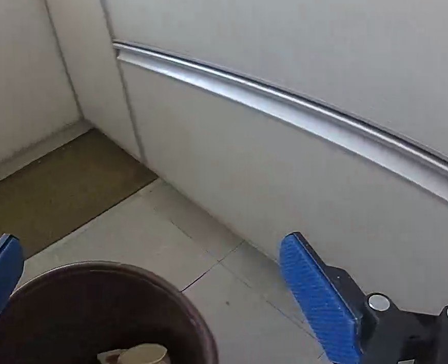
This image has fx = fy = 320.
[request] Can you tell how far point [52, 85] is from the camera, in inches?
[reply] Point [52, 85] lies at roughly 33.9 inches from the camera.
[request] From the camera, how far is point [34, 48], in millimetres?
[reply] The depth of point [34, 48] is 755 millimetres.
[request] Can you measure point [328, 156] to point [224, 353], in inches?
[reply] The Euclidean distance from point [328, 156] to point [224, 353] measures 15.8 inches.
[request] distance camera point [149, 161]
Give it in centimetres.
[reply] Seen from the camera, point [149, 161] lies at a depth of 76.0 centimetres.
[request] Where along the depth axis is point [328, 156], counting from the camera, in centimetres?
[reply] The camera sees point [328, 156] at a depth of 35.3 centimetres.
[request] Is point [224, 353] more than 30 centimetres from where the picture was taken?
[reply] Yep
